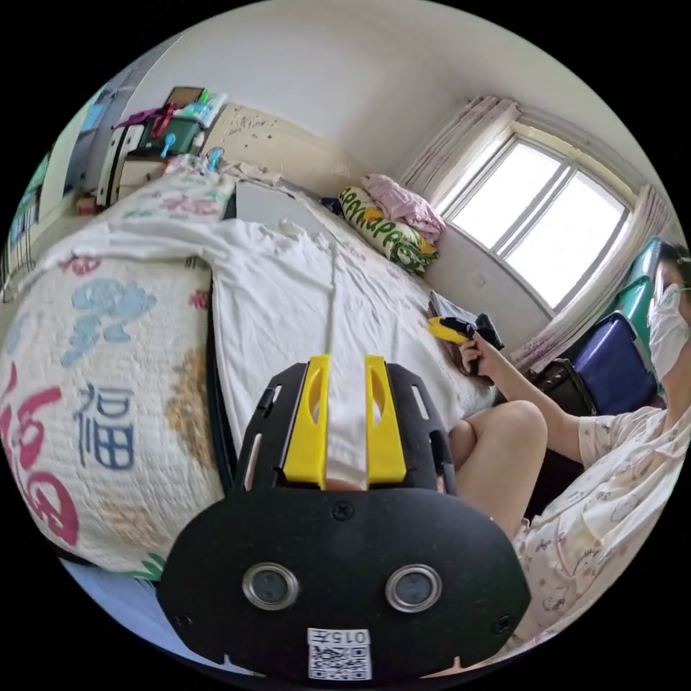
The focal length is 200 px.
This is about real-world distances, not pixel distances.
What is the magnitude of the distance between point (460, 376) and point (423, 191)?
229.6cm

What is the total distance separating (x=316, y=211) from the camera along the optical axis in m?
1.449

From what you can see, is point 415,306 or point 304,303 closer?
point 304,303

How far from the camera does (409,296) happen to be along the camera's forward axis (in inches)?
43.04

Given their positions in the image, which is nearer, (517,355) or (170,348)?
(170,348)

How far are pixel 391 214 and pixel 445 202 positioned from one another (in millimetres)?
976

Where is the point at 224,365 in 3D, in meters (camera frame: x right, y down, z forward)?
(-0.177, 0.016, 0.256)

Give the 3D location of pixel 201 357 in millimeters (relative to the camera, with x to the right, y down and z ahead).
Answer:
(-227, 5, 262)

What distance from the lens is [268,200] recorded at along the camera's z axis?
3.157 feet

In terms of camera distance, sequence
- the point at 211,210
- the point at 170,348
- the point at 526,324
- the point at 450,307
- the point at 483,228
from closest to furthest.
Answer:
the point at 170,348
the point at 211,210
the point at 450,307
the point at 526,324
the point at 483,228

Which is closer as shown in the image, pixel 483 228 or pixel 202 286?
pixel 202 286

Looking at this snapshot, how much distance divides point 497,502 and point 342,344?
45.0 centimetres

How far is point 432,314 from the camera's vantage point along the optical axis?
103.3cm

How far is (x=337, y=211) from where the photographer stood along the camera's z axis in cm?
195.6

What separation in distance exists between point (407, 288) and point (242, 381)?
1193 millimetres

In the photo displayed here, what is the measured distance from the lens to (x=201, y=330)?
0.288 meters

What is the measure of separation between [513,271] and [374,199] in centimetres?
152.6

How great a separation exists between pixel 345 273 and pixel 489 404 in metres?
0.945

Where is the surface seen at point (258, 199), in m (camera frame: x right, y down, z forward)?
(-0.514, -0.865, 0.873)

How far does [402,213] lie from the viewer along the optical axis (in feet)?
4.836

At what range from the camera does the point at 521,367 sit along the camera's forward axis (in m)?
1.146

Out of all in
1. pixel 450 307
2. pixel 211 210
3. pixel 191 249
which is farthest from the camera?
pixel 450 307

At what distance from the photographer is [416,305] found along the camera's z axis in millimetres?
1064
